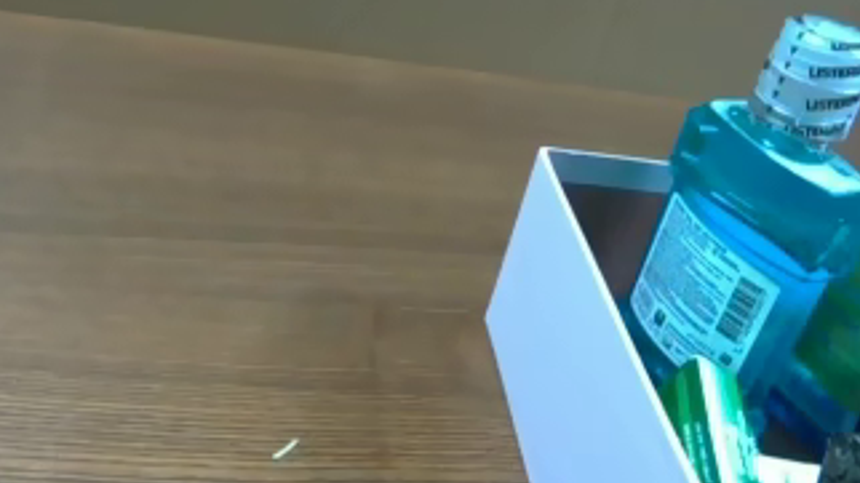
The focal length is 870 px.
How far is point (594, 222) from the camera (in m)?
0.373
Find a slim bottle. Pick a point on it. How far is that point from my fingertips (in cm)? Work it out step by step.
Where the fingertips would meet: pixel (393, 474), depth ≈ 9.5 cm
Slim bottle: pixel (765, 228), depth ≈ 29.0 cm
Ahead = object depth - fingertip depth = 29.0 - 9.5 = 19.5 cm
Right of the fingertips ≈ 12.3 cm
Down from the fingertips ≈ -1.4 cm
Distance = √(ahead² + right² + down²) = √(19.5² + 12.3² + (-1.4)²) = 23.1 cm
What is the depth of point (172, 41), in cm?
59.0
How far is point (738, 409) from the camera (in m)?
0.292
